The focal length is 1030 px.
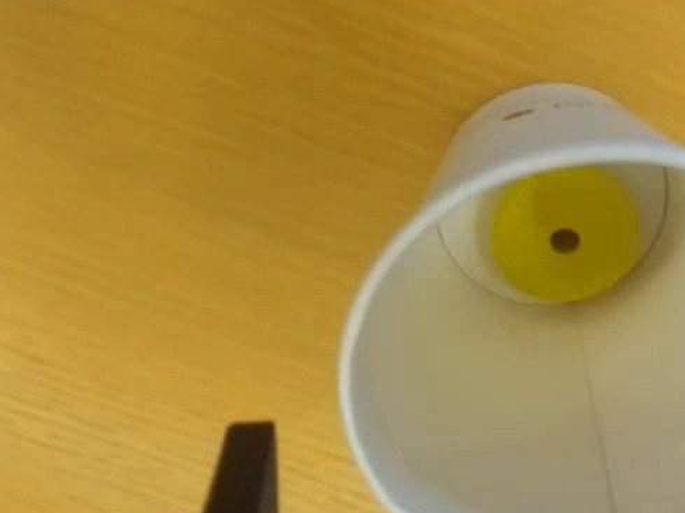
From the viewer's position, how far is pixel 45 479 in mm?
336

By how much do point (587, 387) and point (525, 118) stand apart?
65 millimetres

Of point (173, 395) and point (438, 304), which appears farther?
point (173, 395)

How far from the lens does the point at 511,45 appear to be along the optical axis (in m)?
0.266

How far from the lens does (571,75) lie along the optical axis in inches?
10.51

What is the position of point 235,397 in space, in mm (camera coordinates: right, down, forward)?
(-33, 43, 315)

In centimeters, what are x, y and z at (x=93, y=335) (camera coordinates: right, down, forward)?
(-7.5, 2.4, 31.3)

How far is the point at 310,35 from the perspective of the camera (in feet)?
0.889

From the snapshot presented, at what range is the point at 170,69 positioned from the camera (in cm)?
27.8

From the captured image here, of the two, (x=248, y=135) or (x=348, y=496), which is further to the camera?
(x=348, y=496)

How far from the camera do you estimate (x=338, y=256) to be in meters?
0.293

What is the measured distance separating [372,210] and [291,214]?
2.3cm

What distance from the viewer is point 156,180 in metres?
0.291

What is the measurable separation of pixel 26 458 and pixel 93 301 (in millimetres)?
65

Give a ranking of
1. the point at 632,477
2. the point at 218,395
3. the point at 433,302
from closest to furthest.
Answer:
the point at 632,477 → the point at 433,302 → the point at 218,395

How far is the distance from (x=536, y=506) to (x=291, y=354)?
0.408 feet

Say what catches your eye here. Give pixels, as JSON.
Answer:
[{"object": "yellow ring", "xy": [526, 243]}]

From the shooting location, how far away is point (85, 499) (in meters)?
0.337
